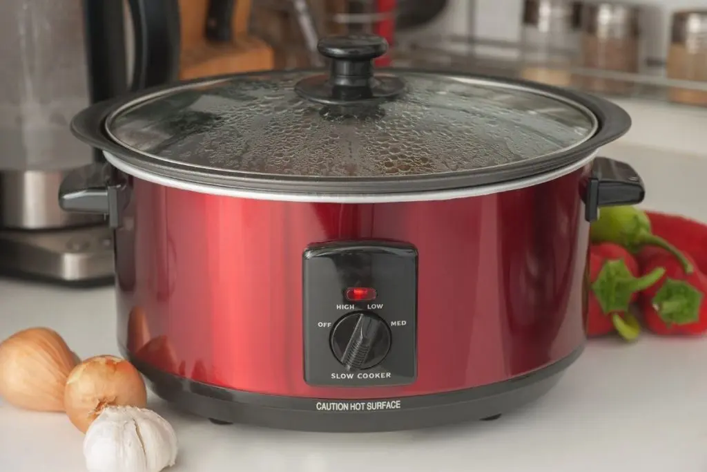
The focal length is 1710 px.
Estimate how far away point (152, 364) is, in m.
1.192
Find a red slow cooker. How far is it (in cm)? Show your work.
Position in the image: (352, 240)
Endpoints: (63, 206), (641, 197)
Apparent span = √((641 - 63)² + (206 - 197)²) = 578 px
Real span ≈ 38.9 cm
Depth = focal length × real span / apparent span = 1710 × 38.9 / 578 = 115.1 cm
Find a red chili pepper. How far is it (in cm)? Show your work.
Position in the image: (615, 290)
Endpoints: (612, 332), (617, 244)
Apparent span = √((617 - 612)² + (332 - 244)²) = 88 px
Real span ≈ 6.9 cm
Depth = focal length × real span / apparent span = 1710 × 6.9 / 88 = 134.1 cm
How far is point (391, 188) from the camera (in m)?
1.088
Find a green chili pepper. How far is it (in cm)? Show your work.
Position in the image: (631, 232)
Endpoints: (598, 217), (694, 268)
Apparent span = √((694 - 598)² + (268 - 217)²) = 109 px
Real span ≈ 8.8 cm
Depth = focal length × real span / apparent span = 1710 × 8.8 / 109 = 138.1 cm
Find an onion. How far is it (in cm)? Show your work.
Position in the image: (101, 388)
Endpoints: (63, 404), (139, 374)
Apparent span = √((139 - 63)² + (404 - 374)²) = 82 px
Real span ≈ 5.6 cm
Depth = focal length × real span / apparent span = 1710 × 5.6 / 82 = 116.8 cm
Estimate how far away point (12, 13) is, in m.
1.444
